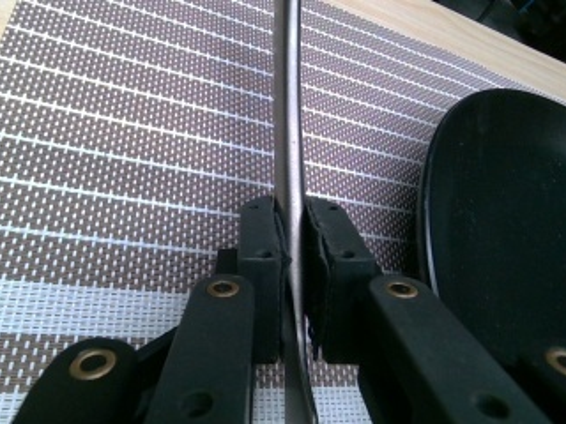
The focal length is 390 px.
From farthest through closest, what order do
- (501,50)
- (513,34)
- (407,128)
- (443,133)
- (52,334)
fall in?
1. (513,34)
2. (501,50)
3. (407,128)
4. (443,133)
5. (52,334)

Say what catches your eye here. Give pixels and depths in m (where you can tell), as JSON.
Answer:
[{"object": "plate", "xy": [529, 230], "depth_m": 0.165}, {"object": "utensil", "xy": [285, 106]}, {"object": "placemat", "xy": [103, 159], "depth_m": 0.104}]

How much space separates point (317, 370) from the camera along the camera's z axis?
3.87 inches

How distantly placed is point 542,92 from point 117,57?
0.27 metres

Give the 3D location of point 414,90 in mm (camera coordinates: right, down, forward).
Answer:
(65, -60, 193)

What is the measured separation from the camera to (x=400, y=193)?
0.15 meters

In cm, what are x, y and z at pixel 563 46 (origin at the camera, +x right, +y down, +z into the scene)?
(87.0, -51.6, 124.8)

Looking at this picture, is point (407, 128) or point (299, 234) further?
point (407, 128)

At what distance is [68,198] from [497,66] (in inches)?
10.43

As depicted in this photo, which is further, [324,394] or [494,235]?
[494,235]

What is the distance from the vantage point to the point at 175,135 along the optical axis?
4.66 inches

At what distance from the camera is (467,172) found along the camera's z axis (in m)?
0.15

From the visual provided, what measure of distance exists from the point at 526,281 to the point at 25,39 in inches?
7.49

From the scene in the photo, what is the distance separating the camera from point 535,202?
0.17 m

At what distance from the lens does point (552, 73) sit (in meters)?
0.29

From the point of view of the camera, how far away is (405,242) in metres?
0.14

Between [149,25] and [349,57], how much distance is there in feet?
0.30

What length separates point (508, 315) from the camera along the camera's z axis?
138mm
